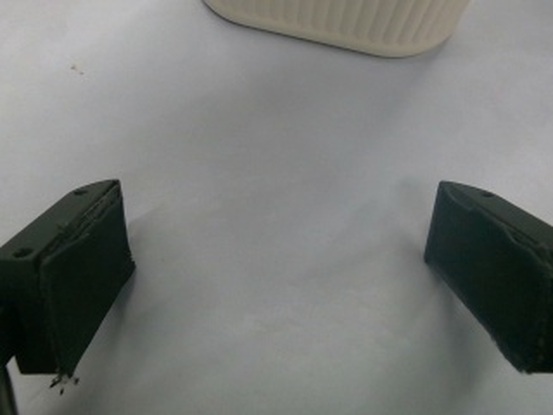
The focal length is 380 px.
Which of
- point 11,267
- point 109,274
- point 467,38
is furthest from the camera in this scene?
point 467,38

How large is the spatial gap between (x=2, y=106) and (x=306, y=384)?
12.6 cm

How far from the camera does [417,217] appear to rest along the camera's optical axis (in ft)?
0.373

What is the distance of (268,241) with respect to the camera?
0.106 metres

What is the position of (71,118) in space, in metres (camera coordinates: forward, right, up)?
(0.117, -0.067, 0.029)

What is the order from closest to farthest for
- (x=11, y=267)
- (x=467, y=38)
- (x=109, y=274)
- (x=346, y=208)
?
(x=11, y=267), (x=109, y=274), (x=346, y=208), (x=467, y=38)

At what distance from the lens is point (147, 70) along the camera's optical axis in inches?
5.01

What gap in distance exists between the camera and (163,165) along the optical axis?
0.370 ft

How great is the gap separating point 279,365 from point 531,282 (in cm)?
5.7

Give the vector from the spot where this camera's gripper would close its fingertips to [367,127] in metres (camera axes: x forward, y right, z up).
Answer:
(0.013, 0.027, 0.033)

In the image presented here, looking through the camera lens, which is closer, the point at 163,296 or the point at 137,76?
the point at 163,296

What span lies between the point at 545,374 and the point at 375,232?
50mm

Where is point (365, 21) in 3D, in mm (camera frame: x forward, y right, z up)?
(123, 29, 60)

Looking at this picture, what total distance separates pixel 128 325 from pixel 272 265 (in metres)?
0.040

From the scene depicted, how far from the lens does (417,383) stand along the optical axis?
94 mm

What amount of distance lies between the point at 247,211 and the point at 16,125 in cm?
8.0

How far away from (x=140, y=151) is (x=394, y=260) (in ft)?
0.270

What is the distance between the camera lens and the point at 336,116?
0.126m

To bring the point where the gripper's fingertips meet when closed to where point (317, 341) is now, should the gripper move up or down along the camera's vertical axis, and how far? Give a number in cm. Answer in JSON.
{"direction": "down", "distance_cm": 2.8}

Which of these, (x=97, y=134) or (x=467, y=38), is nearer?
(x=97, y=134)

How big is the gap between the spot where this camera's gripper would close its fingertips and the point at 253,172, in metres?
0.020

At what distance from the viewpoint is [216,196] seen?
11.0 centimetres

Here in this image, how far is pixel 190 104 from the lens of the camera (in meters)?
0.123

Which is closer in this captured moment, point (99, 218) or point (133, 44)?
point (99, 218)

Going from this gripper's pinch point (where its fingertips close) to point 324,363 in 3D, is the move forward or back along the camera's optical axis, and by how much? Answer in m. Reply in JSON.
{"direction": "back", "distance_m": 0.019}

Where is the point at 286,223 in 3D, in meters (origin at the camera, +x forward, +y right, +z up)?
(0.109, 0.003, -0.005)

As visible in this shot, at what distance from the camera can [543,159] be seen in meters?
0.126
